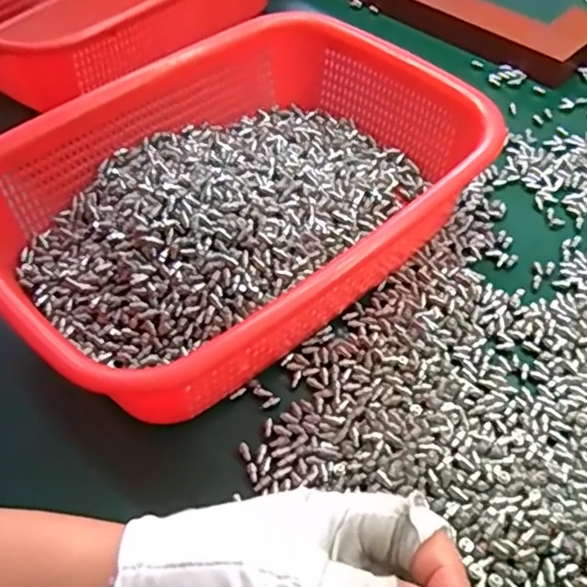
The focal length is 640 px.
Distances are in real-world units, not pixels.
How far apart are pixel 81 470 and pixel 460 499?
0.639ft

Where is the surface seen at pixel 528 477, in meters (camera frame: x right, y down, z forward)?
(0.110, 0.086, 0.296)

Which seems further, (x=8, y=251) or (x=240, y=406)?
(x=8, y=251)

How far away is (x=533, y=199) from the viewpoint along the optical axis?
1.398 ft

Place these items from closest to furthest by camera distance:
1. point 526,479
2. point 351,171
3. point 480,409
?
point 526,479
point 480,409
point 351,171

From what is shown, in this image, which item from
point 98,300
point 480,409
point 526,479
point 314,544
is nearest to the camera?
point 314,544

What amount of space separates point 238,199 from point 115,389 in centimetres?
14.7

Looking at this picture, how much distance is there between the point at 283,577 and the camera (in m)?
0.198

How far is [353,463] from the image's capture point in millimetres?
306

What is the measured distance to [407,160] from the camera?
0.440 metres

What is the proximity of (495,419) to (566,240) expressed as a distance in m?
0.144

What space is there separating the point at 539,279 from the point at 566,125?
0.528 ft

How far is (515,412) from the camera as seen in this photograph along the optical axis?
32.5 centimetres

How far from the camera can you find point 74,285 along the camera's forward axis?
37.0 centimetres

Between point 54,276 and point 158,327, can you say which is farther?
point 54,276

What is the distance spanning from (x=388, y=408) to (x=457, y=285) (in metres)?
0.094

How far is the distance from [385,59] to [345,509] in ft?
1.002

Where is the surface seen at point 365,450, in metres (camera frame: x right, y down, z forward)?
(0.035, 0.076, 0.309)

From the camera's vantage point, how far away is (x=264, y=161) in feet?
1.363

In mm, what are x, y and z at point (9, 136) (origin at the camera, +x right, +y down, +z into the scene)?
(-162, -89, 369)

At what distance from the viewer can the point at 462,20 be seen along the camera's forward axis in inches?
22.15

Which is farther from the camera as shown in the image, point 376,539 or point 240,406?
point 240,406

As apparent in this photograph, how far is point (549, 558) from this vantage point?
0.913ft
